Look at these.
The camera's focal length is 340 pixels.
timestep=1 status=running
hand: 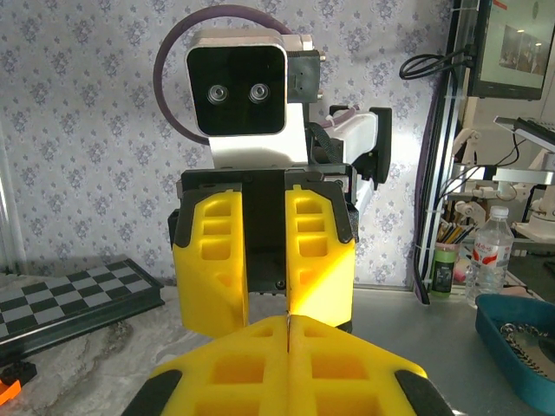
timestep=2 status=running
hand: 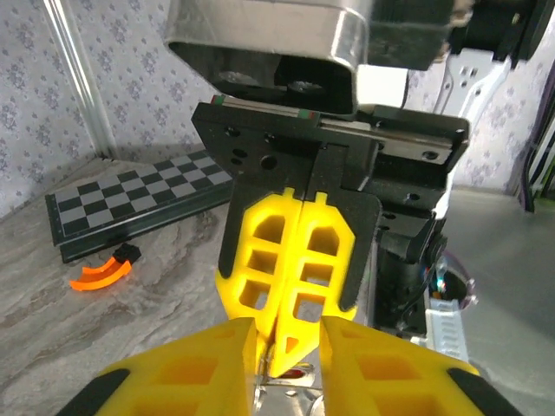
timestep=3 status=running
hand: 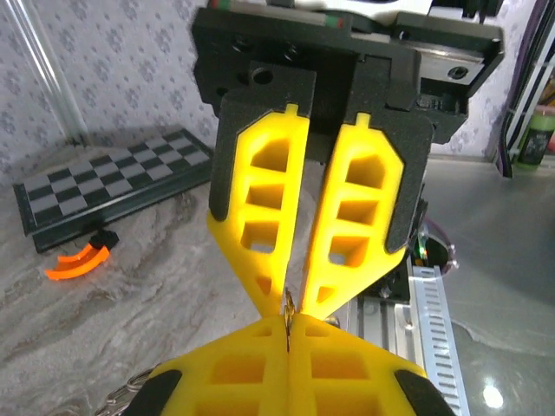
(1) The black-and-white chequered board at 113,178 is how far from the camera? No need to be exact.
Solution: about 65 cm
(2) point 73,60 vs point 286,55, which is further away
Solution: point 73,60
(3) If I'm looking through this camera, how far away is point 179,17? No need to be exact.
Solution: about 68 cm
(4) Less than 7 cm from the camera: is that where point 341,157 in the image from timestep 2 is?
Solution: no
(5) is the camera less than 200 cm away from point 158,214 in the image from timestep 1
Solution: yes
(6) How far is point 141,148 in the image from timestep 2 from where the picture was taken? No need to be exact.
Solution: about 92 cm
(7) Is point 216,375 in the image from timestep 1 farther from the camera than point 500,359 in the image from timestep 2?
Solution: no
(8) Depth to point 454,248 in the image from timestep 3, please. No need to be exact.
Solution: about 53 cm
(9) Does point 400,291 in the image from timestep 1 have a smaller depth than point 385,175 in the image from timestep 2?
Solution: no
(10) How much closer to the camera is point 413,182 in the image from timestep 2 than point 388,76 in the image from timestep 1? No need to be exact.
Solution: 57 cm
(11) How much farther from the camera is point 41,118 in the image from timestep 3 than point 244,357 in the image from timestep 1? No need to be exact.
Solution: 74 cm
